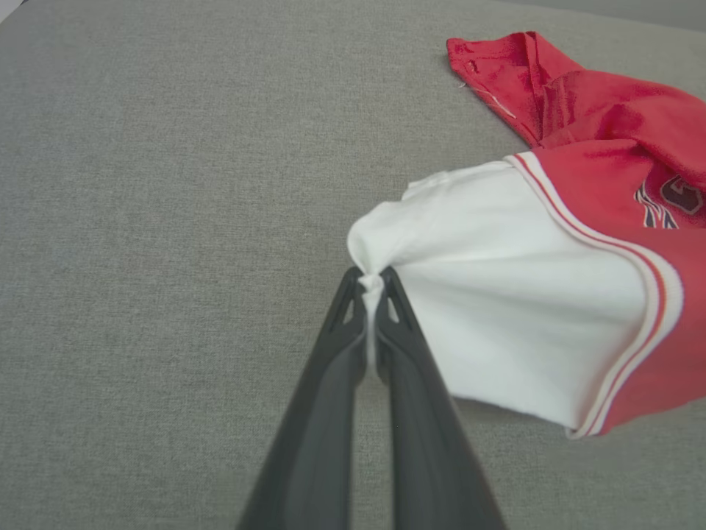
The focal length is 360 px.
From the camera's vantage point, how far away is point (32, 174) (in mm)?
233

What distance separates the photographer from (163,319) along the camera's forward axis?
0.20 metres

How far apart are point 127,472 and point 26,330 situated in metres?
0.10

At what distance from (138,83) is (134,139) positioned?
0.06m

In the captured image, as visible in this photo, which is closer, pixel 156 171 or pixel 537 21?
pixel 156 171

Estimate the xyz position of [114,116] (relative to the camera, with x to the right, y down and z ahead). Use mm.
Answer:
(-172, -107, 251)

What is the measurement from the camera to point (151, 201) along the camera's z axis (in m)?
0.23

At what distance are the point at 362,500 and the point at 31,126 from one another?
0.33 meters

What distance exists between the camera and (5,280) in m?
0.21

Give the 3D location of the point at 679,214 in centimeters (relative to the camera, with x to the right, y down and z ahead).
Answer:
(21.7, -3.3, 22.8)

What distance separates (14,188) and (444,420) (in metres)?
0.30

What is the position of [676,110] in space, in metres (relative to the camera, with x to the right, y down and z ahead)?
(0.213, -0.101, 0.222)

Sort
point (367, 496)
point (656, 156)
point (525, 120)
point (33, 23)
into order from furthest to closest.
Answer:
1. point (33, 23)
2. point (525, 120)
3. point (656, 156)
4. point (367, 496)

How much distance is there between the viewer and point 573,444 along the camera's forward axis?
0.20m

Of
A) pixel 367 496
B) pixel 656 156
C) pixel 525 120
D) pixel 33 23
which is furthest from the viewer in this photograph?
pixel 33 23

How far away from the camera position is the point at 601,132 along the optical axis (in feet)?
0.72

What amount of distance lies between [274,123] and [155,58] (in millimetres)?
121

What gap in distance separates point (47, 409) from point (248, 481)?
0.372 feet

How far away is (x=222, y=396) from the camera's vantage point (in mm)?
193

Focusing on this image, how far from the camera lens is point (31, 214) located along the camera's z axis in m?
0.22

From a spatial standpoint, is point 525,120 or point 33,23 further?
point 33,23

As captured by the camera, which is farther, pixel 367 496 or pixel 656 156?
pixel 656 156

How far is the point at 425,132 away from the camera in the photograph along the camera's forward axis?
0.840ft
